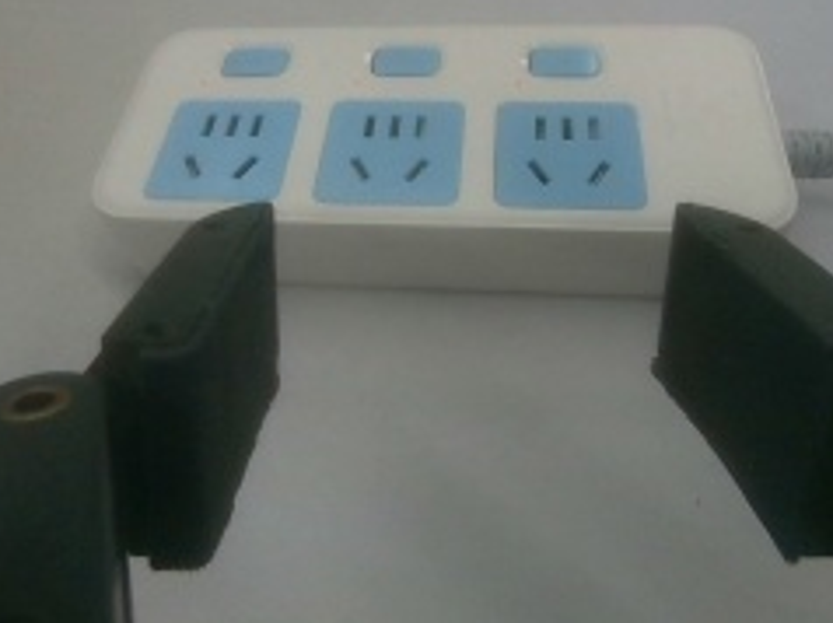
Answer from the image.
Q1. How long is the power strip @ (470, 155) in reality? Answer in centimeters. Leave out the unit.
A1. 16.5

Q2. what is distance of the power strip @ (470, 155) to the camera
Answer in centimeters. Leave out the unit.
A2. 18.3

